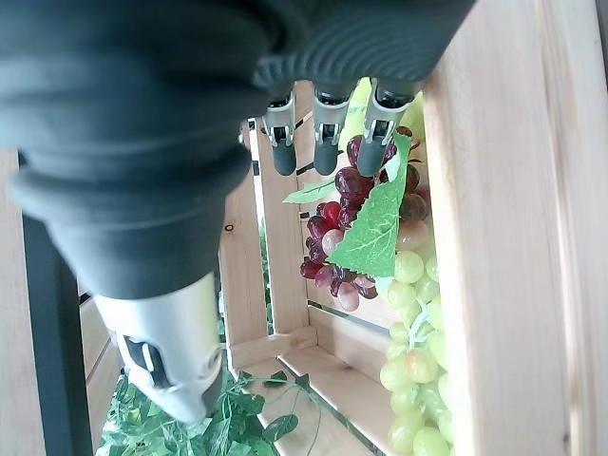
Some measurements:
### If I'm looking through this camera, how far away is pixel [584, 412]?
0.113m.

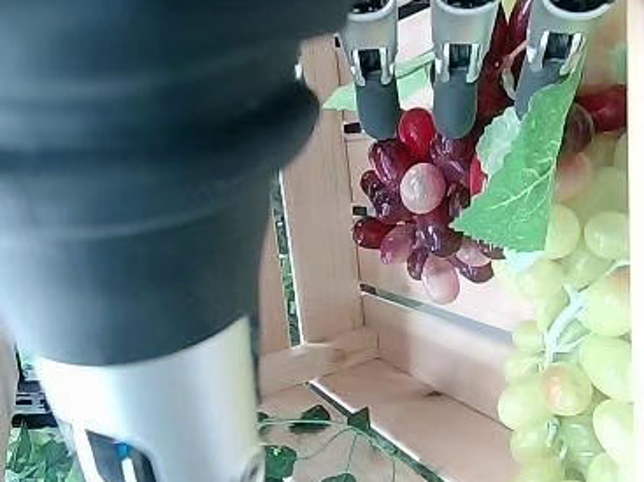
### If I'm looking through this camera, how far away is pixel [525, 386]?
0.241m.

